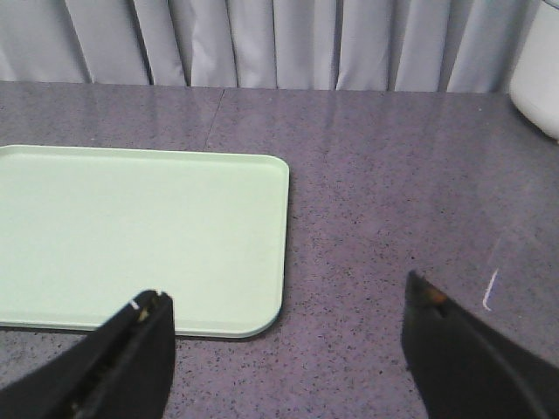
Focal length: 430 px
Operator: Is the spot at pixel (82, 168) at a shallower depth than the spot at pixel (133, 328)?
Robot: No.
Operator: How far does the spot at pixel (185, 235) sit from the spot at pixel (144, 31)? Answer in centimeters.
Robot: 42.3 cm.
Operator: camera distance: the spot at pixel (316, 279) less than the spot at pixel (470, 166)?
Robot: Yes.
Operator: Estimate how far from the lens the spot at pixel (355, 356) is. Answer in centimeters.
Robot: 32.6 cm.
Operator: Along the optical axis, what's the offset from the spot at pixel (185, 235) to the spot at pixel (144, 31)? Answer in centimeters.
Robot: 26.6 cm.
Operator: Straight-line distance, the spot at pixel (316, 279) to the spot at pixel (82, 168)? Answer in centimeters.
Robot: 32.2 cm.
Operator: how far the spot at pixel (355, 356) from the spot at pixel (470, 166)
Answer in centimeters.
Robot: 32.6 cm.
